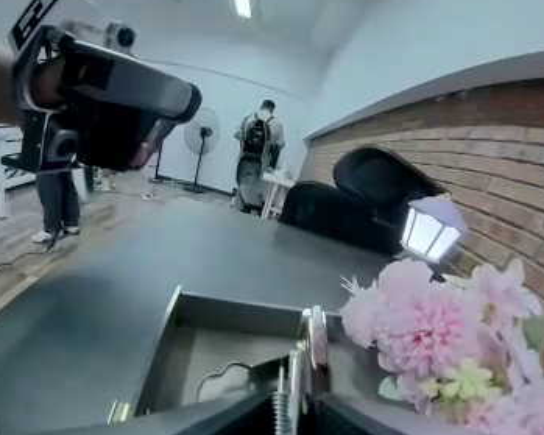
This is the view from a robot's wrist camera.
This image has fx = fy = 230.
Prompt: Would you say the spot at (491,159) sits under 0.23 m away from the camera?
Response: No

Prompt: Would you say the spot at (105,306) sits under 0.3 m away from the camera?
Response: Yes

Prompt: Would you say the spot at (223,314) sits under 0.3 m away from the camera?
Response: Yes

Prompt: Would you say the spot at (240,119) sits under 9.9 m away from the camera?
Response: Yes

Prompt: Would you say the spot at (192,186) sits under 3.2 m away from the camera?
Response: No

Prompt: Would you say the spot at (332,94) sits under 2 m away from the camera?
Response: No

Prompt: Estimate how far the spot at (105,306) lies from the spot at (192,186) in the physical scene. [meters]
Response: 4.38 m

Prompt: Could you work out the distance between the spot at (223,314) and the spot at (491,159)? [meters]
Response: 0.83 m

